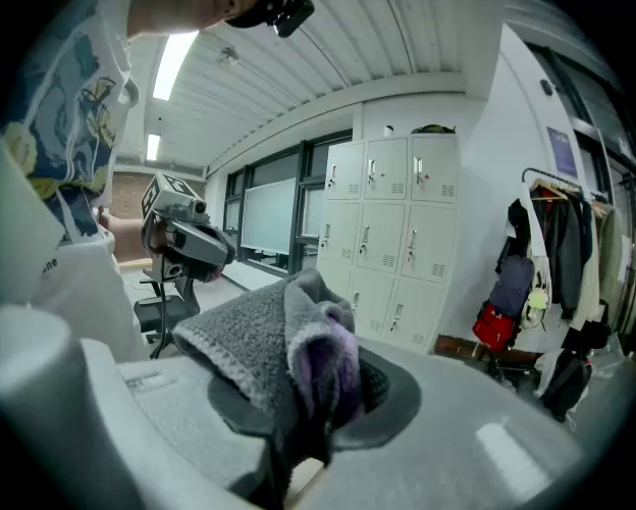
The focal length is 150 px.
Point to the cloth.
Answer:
(286,345)

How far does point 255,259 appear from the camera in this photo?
10.918 feet

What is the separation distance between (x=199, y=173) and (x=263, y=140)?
10.145 feet

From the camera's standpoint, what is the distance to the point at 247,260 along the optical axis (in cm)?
335.8

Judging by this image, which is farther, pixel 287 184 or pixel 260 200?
pixel 260 200

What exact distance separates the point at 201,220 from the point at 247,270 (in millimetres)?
3038

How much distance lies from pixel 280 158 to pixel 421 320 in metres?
3.209

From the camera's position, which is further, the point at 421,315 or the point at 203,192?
the point at 203,192

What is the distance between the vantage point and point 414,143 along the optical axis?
2.437 feet

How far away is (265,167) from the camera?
2.917 m

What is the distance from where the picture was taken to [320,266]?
1.190 m

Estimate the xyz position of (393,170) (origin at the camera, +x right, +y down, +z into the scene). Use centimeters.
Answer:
(47.7, -52.8, 83.8)

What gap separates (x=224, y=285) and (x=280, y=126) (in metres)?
3.125

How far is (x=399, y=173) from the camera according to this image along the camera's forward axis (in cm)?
82.3

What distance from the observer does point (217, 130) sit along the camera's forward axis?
209.4cm

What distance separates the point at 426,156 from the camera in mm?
714

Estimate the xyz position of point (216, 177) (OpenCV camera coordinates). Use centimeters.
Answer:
(-281.8, -214.7, 355.2)

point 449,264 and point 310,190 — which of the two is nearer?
point 449,264
